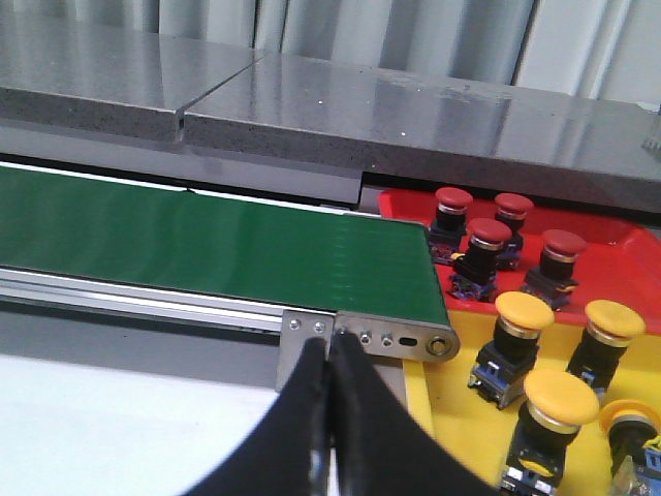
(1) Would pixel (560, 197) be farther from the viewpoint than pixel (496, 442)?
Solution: yes
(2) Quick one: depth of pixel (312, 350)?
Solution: 0.103 m
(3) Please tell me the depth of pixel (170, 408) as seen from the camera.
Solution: 0.328 m
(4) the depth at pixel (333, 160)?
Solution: 0.604 m
